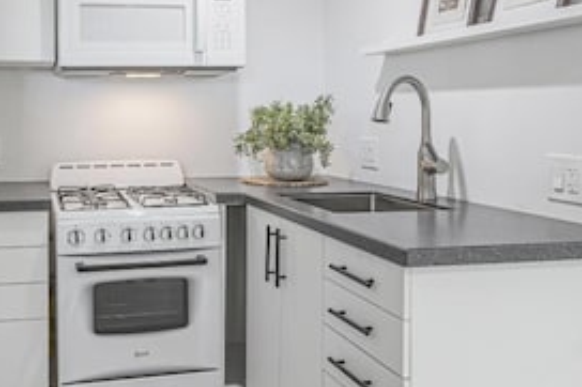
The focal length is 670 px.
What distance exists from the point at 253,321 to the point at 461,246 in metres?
1.28

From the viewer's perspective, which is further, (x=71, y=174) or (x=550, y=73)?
(x=71, y=174)

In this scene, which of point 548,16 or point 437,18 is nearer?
point 548,16

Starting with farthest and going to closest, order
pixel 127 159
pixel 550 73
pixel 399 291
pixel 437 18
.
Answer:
pixel 127 159 → pixel 437 18 → pixel 550 73 → pixel 399 291

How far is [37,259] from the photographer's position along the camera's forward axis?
241 centimetres

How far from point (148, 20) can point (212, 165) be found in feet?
2.81

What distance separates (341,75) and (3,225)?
1729 millimetres

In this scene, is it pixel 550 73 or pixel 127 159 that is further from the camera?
pixel 127 159

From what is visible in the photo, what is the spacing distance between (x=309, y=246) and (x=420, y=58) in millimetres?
956

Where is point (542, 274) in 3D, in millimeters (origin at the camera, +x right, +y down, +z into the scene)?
(577, 184, 1772)

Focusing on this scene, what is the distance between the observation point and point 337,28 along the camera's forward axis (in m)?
3.30

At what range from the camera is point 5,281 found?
2.36 meters

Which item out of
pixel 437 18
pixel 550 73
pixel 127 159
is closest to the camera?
pixel 550 73

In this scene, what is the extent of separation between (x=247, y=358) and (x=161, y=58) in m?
1.28

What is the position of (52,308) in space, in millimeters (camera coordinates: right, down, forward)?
(-972, 473, 2653)

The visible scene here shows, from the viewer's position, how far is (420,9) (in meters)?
2.63

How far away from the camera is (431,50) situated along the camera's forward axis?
2.60 m

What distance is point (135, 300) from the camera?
7.99 ft

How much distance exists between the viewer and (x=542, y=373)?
5.88 feet

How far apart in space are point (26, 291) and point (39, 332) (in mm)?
161

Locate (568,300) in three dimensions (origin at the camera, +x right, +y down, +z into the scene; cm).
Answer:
(64, 25, 180)

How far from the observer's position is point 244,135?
2.98 metres

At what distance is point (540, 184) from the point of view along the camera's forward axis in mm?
2148
